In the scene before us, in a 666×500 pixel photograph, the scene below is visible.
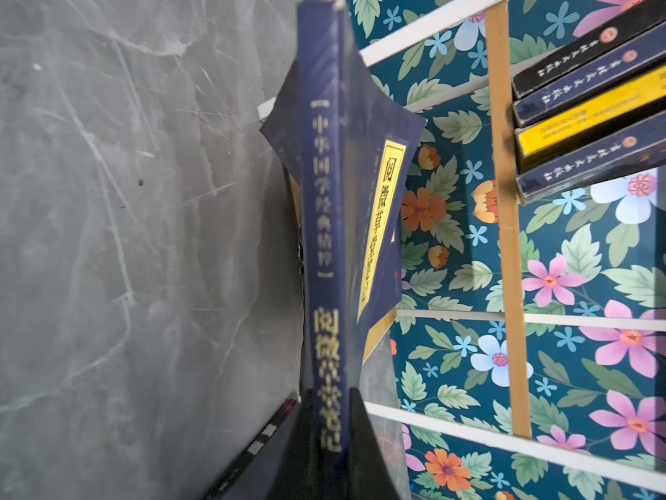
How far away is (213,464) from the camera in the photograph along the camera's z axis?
0.741 feet

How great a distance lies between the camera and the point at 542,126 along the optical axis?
6.21 inches

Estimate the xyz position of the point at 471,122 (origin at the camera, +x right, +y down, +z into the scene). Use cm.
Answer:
(20.9, -18.1, 42.7)

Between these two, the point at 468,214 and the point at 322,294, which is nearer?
the point at 322,294

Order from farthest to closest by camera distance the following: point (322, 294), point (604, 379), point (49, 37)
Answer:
point (604, 379) > point (49, 37) > point (322, 294)

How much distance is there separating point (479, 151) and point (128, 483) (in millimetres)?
511

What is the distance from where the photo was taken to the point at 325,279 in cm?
6.4

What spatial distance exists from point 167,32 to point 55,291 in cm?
17.9

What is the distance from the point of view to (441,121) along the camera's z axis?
44.7 centimetres

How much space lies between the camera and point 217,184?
0.767ft

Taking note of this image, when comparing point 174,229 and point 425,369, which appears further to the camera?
point 425,369

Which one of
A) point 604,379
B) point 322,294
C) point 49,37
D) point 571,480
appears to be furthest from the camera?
point 571,480

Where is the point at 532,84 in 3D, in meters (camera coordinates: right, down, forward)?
(0.115, -0.090, 0.162)

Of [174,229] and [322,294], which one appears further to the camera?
[174,229]

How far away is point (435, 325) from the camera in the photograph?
1.733 feet

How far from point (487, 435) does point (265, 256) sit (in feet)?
0.760

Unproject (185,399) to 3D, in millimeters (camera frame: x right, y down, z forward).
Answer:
(-107, 102, 208)

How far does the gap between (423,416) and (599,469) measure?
11.3 centimetres

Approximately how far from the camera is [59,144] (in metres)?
0.151

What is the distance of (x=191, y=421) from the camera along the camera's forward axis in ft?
0.694

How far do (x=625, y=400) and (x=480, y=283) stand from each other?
0.236 meters

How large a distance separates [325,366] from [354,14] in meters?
0.575

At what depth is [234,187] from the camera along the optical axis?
24.8 centimetres
